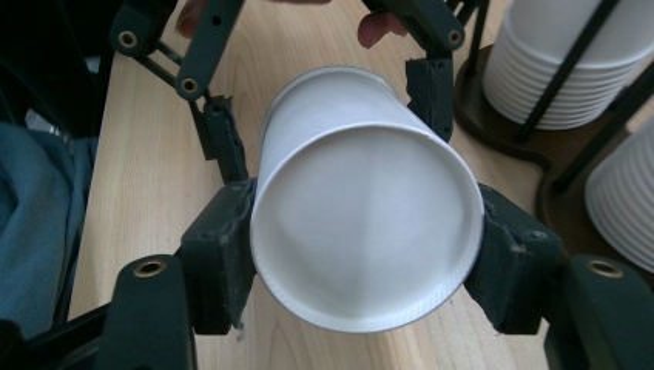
Input: What's the distance from my viewpoint to point (313,279)?
Output: About 8.4 cm.
Input: Range to point (588,287)?
Output: About 5.8 cm.
Input: Which one is closer to the lens, point (199,207) or point (565,322), in this image?
Output: Point (565,322).
Input: Can you tell if point (136,108) is closer to the camera than point (394,127)?
Output: No.
Input: distance camera point (633,219)
Output: About 15.3 cm.
